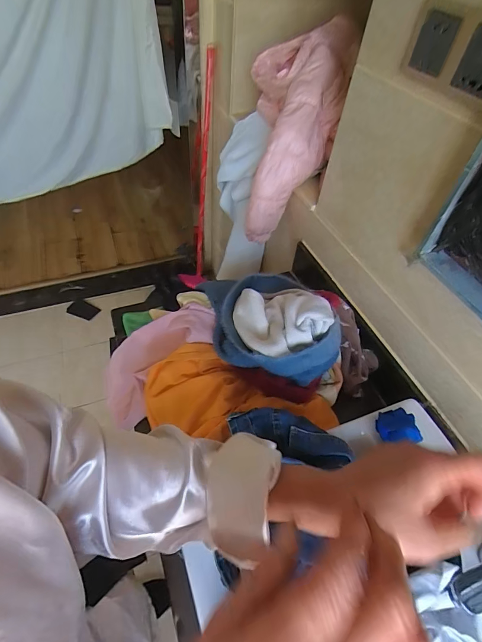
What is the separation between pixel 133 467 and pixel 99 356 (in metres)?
1.388

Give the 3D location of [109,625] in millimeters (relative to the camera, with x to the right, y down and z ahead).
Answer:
(-108, 250, 278)

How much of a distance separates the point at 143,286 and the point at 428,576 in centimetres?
159.5

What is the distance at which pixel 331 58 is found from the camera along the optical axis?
712 mm

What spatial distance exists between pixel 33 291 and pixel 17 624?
1.753 metres

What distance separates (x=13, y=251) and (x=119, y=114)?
1.246 metres

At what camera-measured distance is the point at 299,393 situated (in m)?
0.604

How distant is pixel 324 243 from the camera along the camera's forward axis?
809 millimetres

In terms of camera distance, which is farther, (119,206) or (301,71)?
(119,206)

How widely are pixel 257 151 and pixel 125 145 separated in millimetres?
592

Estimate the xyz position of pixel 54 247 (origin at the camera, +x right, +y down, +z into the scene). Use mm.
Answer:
(-1025, -403, 1867)

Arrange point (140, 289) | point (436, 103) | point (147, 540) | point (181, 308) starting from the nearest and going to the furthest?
1. point (147, 540)
2. point (436, 103)
3. point (181, 308)
4. point (140, 289)

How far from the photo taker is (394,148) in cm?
56.4

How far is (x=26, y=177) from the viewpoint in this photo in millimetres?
1279

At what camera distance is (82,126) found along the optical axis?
1.033 m

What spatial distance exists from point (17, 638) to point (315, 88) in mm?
893

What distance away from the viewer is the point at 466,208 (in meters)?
0.436

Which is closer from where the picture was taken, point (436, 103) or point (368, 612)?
point (368, 612)

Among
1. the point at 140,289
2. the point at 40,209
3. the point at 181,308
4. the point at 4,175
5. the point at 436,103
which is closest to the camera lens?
the point at 436,103

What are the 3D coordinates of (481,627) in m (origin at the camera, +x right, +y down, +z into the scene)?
(0.277, 0.354, 0.391)

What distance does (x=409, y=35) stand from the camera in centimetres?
46.6

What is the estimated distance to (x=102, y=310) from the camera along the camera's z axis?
5.415 ft

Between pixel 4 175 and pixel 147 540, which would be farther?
pixel 4 175
